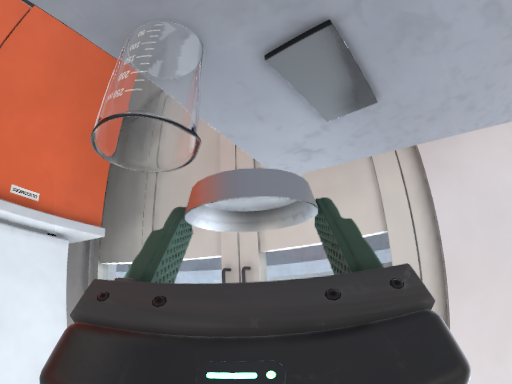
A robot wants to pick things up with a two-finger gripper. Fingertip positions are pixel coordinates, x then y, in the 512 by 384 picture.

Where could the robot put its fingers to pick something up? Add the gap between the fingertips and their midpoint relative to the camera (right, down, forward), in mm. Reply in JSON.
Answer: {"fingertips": [[290, 95], [369, 60]], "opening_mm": 86, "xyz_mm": [69, -108, 221]}

